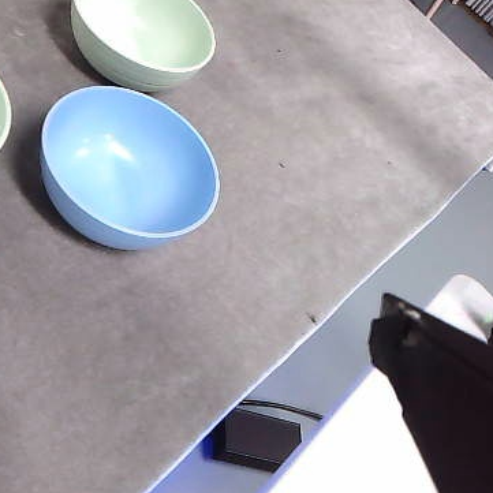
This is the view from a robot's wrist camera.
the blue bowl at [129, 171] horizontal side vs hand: left
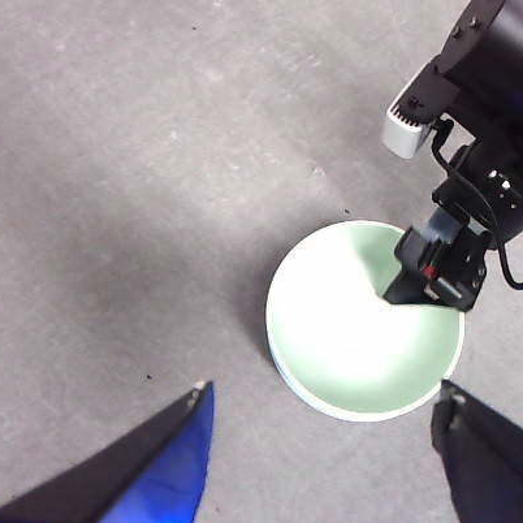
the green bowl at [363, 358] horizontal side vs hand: right
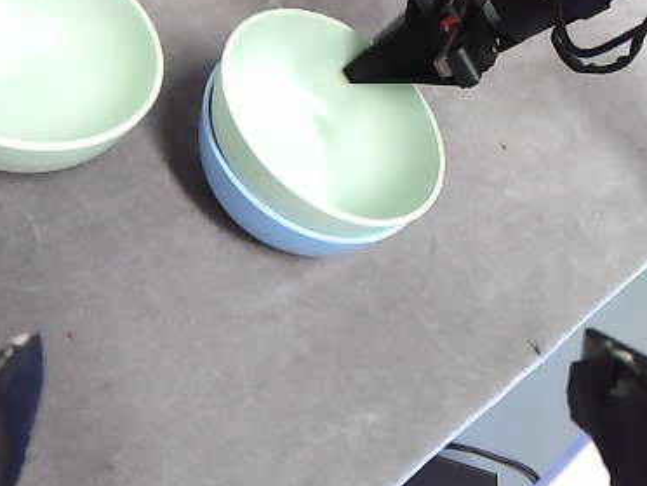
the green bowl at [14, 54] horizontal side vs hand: left
